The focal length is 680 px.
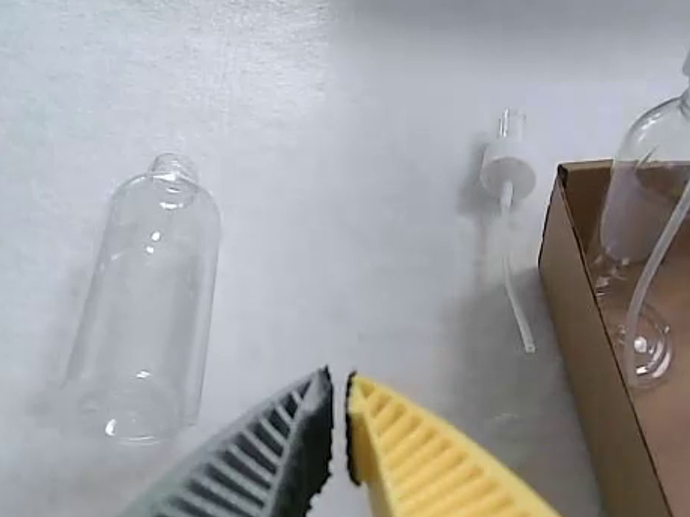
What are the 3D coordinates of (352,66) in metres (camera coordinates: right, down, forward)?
(0.004, -0.103, 0.364)

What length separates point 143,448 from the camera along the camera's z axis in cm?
22.2

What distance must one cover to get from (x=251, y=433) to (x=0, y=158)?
0.27m

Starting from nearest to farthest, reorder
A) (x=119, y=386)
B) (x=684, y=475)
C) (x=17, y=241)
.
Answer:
(x=684, y=475), (x=119, y=386), (x=17, y=241)

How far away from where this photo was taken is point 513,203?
28.7 cm

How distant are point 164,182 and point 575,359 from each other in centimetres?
19.1

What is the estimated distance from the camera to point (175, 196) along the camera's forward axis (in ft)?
0.99

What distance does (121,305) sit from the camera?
262mm

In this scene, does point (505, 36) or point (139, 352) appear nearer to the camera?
point (139, 352)

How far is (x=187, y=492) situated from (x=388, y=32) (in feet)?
1.10

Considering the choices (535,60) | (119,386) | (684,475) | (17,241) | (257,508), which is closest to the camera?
(257,508)

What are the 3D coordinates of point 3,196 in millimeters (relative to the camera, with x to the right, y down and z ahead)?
(-150, -27, 308)

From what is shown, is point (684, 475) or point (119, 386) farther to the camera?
point (119, 386)

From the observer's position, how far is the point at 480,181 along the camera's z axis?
297 mm

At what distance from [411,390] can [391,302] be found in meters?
0.04

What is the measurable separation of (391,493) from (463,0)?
36.5 cm

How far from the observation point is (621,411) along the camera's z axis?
0.18m

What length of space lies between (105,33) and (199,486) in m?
0.36

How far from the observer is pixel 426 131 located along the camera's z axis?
32.3 centimetres

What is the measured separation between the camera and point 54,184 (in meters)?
0.31

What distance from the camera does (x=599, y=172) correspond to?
0.724ft

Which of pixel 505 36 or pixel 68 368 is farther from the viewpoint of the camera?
pixel 505 36

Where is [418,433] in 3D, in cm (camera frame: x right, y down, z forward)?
(1.2, 2.9, 11.3)
